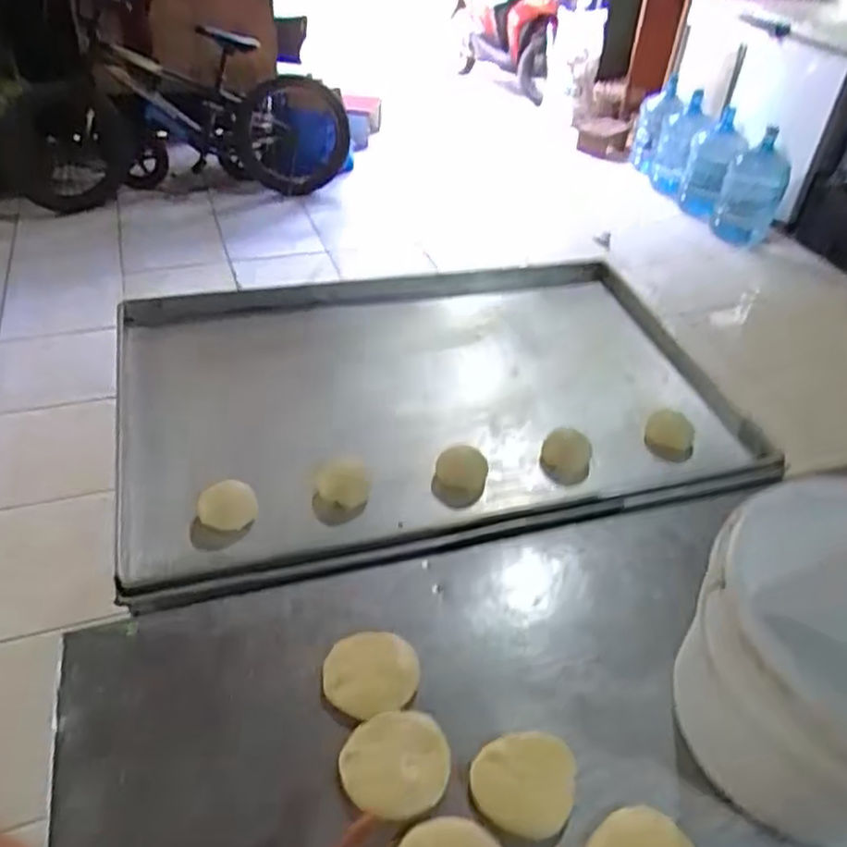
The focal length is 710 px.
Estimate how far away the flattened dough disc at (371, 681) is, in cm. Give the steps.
Edge pixels: (321, 676), (420, 676)
Physical span ~ 7.8 cm
Apparent span = 420 - 321 = 99 px
Depth = focal length * physical span / apparent span = 710 * 7.8 / 99 = 55.9 cm
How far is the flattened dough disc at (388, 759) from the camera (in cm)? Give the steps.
Edge pixels: (337, 765), (451, 765)
Physical span ~ 8.1 cm
Apparent span = 451 - 337 = 114 px
Depth = focal length * physical span / apparent span = 710 * 8.1 / 114 = 50.4 cm
